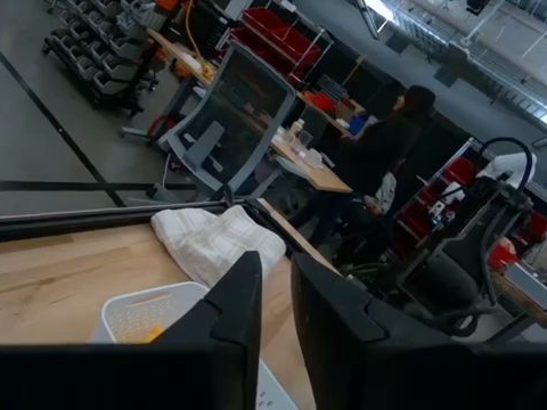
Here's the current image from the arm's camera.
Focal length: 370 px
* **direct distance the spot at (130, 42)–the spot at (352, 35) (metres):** 3.3
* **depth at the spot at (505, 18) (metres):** 3.8
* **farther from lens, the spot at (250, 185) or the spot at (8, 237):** spot at (250, 185)
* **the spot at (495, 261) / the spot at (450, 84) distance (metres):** 3.1
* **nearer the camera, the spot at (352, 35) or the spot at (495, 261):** spot at (495, 261)
